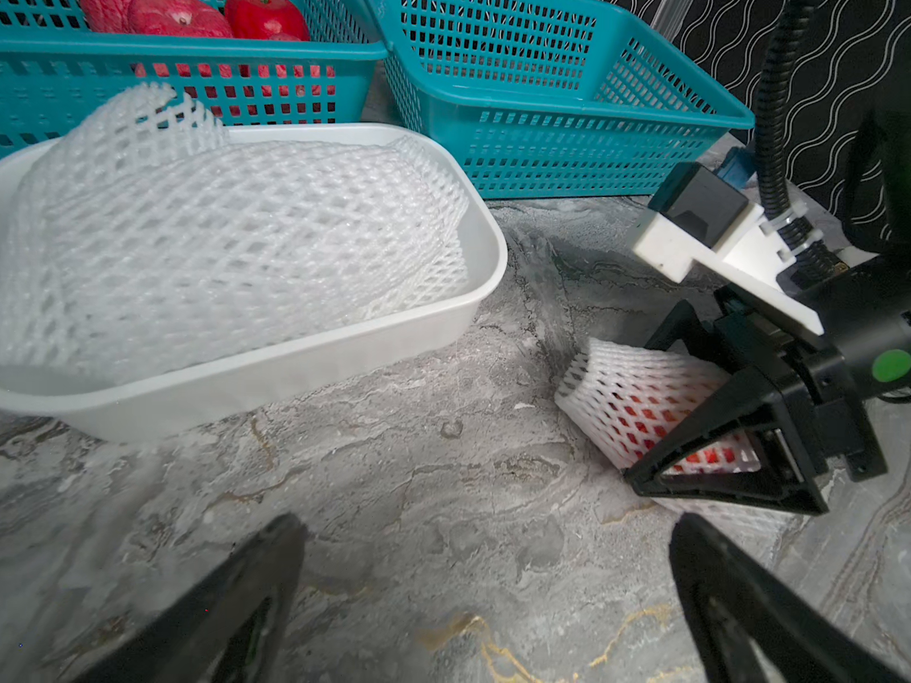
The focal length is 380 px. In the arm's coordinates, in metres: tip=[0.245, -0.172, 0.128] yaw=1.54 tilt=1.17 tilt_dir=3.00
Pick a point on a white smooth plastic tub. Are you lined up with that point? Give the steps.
White smooth plastic tub: at (148, 408)
Spot straight below the gripper: (430, 597)
Gap right in the image ≈ -0.127 m
Gap up in the image ≈ 0.052 m
Image right, in the arm's axes = (cos(yaw), sin(yaw)) = (cos(1.54), sin(1.54)) = (0.031, 1.000)
Image up, in the arm's axes = (-sin(yaw), cos(yaw)) = (-1.000, 0.031)
Move = gap right · image right + gap up · image up = -0.127 · (0.031, 1.000) + 0.052 · (-1.000, 0.031) = (-0.056, -0.125) m
Target = tip + move = (0.245, -0.172) + (-0.056, -0.125) = (0.189, -0.297) m
Length of the move = √((-0.056)² + (-0.125)²) = 0.137 m
Lined up (within 0.02 m)? 0.137 ≥ 0.02, so no
